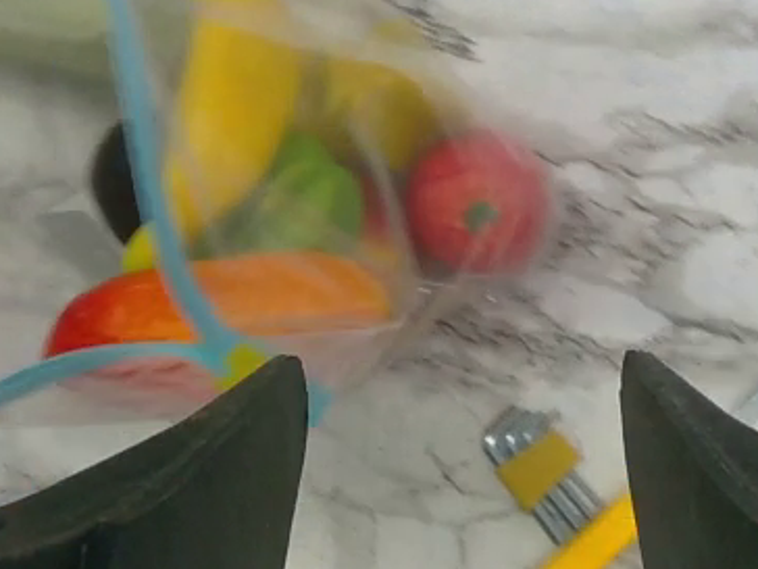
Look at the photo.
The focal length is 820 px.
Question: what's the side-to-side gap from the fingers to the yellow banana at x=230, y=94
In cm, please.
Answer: 8.1 left

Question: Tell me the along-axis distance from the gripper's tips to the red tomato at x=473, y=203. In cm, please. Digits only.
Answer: 14.8

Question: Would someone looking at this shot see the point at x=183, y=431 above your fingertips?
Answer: no

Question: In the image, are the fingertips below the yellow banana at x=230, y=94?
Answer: yes

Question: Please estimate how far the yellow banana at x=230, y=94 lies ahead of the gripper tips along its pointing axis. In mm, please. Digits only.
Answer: 138

